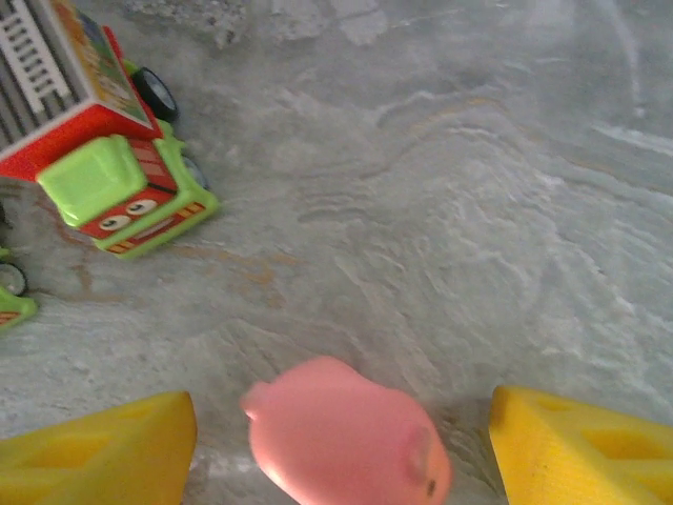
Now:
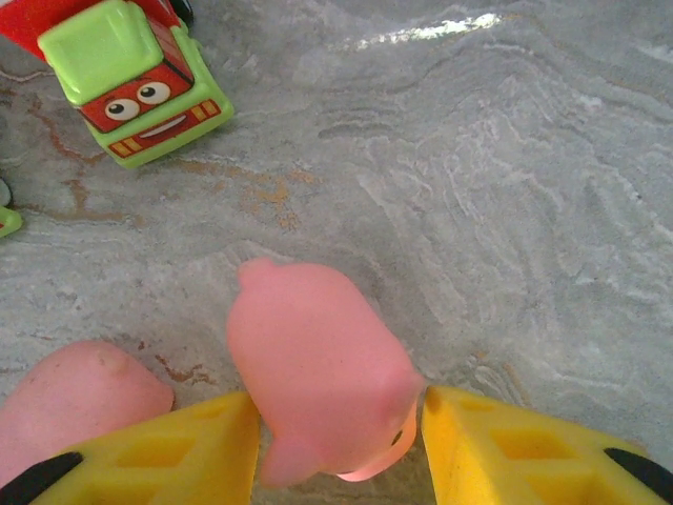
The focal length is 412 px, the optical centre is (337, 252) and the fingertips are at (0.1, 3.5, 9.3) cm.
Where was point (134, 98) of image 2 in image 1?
[124, 213]
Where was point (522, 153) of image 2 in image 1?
[488, 232]
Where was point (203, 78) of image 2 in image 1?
[187, 185]
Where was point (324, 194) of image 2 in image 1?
[305, 275]
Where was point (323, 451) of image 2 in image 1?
out of view
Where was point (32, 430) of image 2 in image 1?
out of view
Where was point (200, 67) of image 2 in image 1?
[184, 175]
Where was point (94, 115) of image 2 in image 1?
[90, 230]
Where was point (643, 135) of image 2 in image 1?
[603, 212]
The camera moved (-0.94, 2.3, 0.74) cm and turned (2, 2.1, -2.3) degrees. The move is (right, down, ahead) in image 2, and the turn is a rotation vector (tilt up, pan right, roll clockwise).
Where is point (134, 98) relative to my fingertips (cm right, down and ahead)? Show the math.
Same point in image 1: (124, 213)
Lens distortion: small
Corrected for the turn = (124, 213) rotated by (-2, -2.1, 2.3) degrees = (107, 218)
Parallax in y = 218 - 98 = 120 px
Pixels from centre = 218 - 252 = -34 px
Depth = (focal length · move down - pixels from centre · move ahead) / parallax = (412 · 2.3 - (-34) · 0.74) / 120 = (947.6 - (-25.16)) / 120 = 972.76 / 120 = 8.1 cm
Right of the camera = (x - centre x) · depth / focal length = (134 - 337) · 8.1 / 412 = -4.0 cm
Down from the camera = (y - centre y) · depth / focal length = (98 - 252) · 8.1 / 412 = -3.0 cm
Offset = (right, down, depth) - fingertips = (-4.0, -3.0, 8.1) - (0.1, 3.5, 9.3) = (-4.1, -6.5, -1.2) cm
Between the fingers? no
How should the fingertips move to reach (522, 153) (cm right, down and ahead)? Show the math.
Same point in image 1: (488, 232)
Lens distortion: small
Corrected for the turn = (488, 232) rotated by (-2, -2.1, 2.3) degrees = (471, 252)
Parallax in y = 252 - 153 = 99 px
Pixels from centre = 252 - 252 = 0 px
Depth = (focal length · move down - pixels from centre · move ahead) / parallax = (412 · 2.3 - 0 · 0.74) / 99 = (947.6 - 0) / 99 = 947.6 / 99 = 9.6 cm
Right of the camera = (x - centre x) · depth / focal length = (522 - 337) · 9.6 / 412 = 4.3 cm
Down from the camera = (y - centre y) · depth / focal length = (153 - 252) · 9.6 / 412 = -2.3 cm
Offset = (right, down, depth) - fingertips = (4.3, -2.3, 9.6) - (0.1, 3.5, 9.3) = (4.2, -5.8, 0.3) cm
Between the fingers? no
